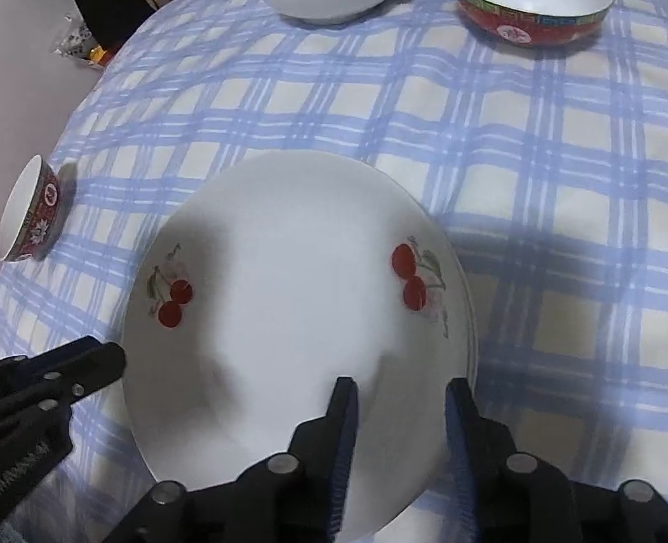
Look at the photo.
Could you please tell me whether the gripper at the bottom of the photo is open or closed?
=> It is open.
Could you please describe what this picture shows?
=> Black gripper parts reach over a white oval plate decorated with red cherries on a blue and white checked tablecloth, with red patterned bowls and part of another white dish nearby.
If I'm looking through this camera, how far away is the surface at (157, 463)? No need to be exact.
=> Roughly 16 cm.
